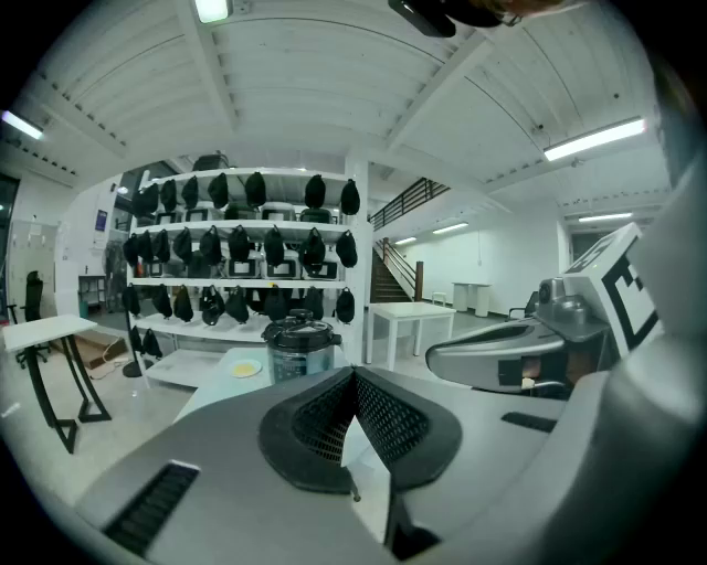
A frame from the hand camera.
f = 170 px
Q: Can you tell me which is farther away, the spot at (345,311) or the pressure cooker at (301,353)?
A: spot at (345,311)
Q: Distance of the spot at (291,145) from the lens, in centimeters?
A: 162.8
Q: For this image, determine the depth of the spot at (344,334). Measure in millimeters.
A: 1296
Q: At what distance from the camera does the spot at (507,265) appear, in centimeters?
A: 288.3
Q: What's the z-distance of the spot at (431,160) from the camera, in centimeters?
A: 198.7
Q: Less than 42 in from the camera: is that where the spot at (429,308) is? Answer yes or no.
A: no
